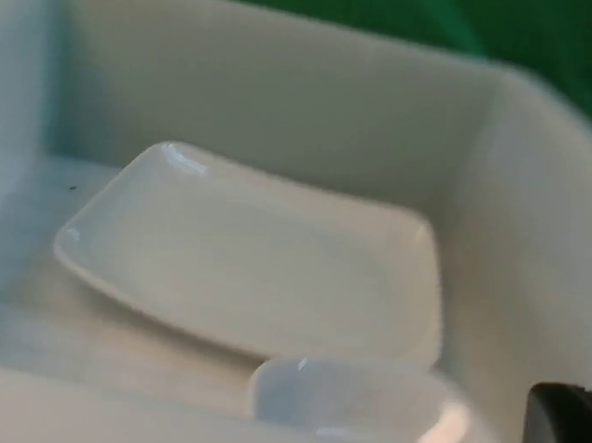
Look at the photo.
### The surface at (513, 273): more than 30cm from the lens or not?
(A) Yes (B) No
(A)

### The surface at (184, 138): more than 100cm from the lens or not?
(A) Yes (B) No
(B)

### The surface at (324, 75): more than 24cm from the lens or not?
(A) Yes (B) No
(A)

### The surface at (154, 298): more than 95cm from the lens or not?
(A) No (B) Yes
(A)

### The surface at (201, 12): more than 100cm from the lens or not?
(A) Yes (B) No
(B)

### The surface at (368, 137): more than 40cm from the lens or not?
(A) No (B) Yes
(B)

